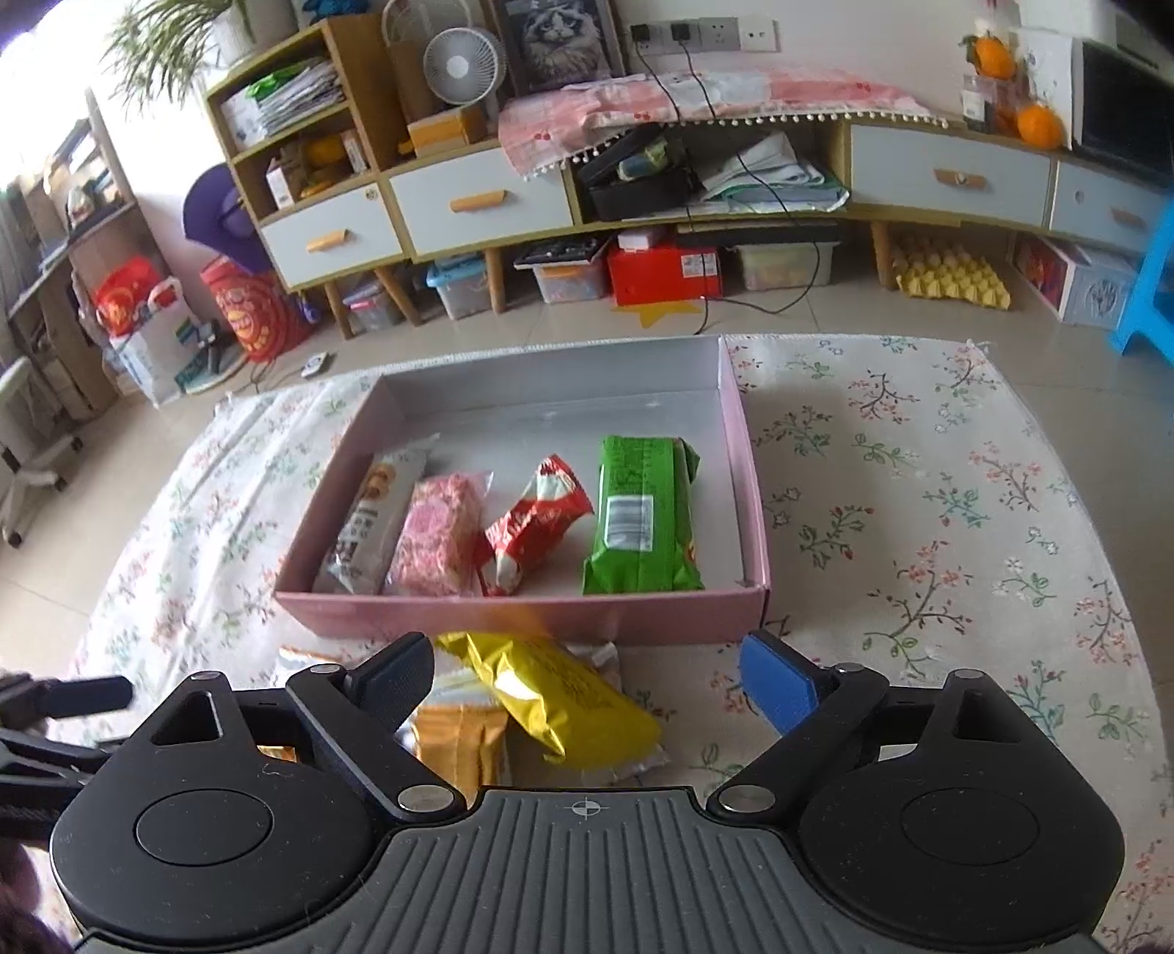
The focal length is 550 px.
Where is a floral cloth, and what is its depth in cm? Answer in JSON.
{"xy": [544, 130], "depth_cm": 83.7}
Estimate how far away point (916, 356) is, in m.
0.36
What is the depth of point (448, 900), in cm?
4.1
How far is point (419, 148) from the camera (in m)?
0.89
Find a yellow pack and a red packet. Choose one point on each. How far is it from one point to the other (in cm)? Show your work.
Yellow pack: pixel (588, 723), depth ≈ 17.5 cm
Red packet: pixel (552, 501), depth ≈ 27.4 cm
Offset in the image plane ≈ 7.8 cm
Depth offset = 27.4 - 17.5 = 9.9 cm
Total distance = √(offset in the image plane² + depth offset²) = √(7.8² + 9.9²) = 12.6 cm
